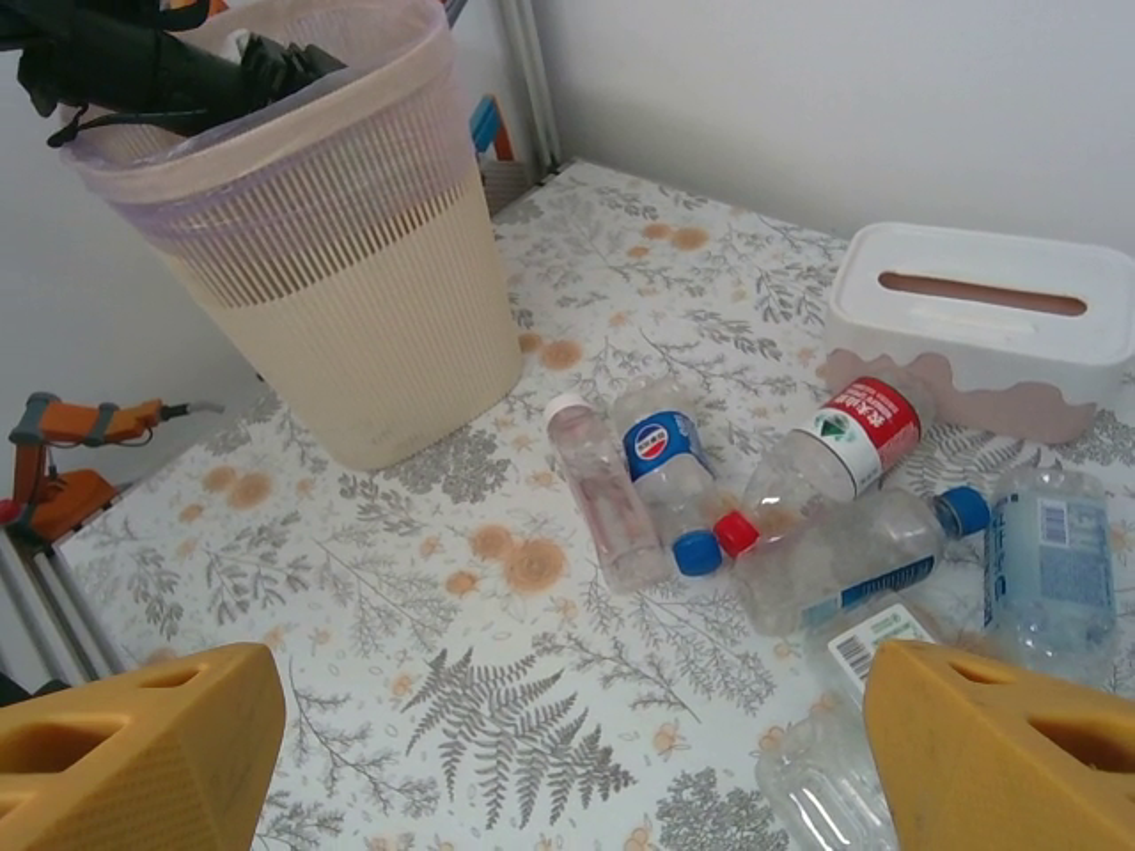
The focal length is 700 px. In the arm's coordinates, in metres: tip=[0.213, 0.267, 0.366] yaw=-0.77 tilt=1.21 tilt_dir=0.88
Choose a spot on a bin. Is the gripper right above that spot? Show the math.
Bin: pixel (339, 266)
Going straight down, the gripper lands: below the image
Error right in the image ≈ -0.182 m
Error up in the image ≈ 0.346 m
Image right, in the arm's axes = (cos(yaw), sin(yaw)) = (cos(-0.77), sin(-0.77)) = (0.718, -0.696)
Image up, in the arm's axes = (-sin(yaw), cos(yaw)) = (0.696, 0.718)
Move = error right × image right + error up × image up = -0.182 × (0.718, -0.696) + 0.346 × (0.696, 0.718) = (0.110, 0.375) m
New position = tip + move = (0.213, 0.267) + (0.110, 0.375) = (0.323, 0.642) m
Distance to move = √(0.110² + 0.375²) = 0.391 m
Lined up (within 0.02 m)? 0.391 ≥ 0.02, so no
